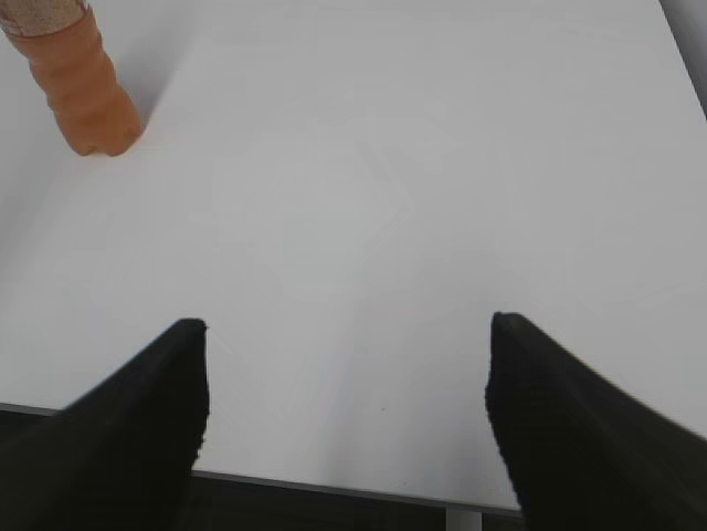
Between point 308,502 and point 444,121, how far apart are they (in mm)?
327

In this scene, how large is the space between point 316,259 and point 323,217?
40mm

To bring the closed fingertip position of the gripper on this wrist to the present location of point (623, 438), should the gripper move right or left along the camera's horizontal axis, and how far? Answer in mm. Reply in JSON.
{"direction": "right", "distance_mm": 37}

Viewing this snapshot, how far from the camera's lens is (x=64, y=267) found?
0.387 meters

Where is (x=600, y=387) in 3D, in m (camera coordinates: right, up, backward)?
(0.039, -0.023, -0.087)

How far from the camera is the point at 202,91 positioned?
0.503 meters

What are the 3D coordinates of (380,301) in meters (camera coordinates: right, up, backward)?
(0.017, -0.039, -0.373)

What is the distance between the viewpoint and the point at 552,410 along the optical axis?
88 mm

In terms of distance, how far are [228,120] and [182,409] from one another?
0.412 metres

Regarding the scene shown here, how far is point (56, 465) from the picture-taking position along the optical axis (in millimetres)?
68

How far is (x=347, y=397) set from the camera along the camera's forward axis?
333 millimetres

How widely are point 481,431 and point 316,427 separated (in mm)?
97

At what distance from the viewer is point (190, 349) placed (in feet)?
0.348

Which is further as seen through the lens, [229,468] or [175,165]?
[175,165]

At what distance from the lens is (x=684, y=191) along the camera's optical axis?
435 millimetres

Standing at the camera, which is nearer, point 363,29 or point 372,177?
point 372,177

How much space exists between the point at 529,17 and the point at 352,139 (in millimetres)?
265

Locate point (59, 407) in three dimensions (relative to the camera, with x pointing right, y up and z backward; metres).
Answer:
(-0.178, -0.097, -0.328)

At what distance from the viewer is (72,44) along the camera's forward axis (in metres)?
0.386

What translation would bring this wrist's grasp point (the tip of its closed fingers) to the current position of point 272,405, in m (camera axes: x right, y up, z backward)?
(-0.050, -0.071, -0.208)

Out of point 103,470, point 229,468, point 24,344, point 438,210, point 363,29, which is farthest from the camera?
point 363,29

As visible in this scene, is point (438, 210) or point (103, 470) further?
point (438, 210)

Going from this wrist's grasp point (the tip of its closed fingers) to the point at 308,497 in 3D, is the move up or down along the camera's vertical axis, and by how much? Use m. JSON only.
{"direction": "down", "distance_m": 0.119}

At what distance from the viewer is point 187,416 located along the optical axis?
105 mm

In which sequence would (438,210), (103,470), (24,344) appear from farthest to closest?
1. (438,210)
2. (24,344)
3. (103,470)

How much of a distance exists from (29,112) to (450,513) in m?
0.470

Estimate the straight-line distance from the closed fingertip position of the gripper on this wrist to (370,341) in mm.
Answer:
237
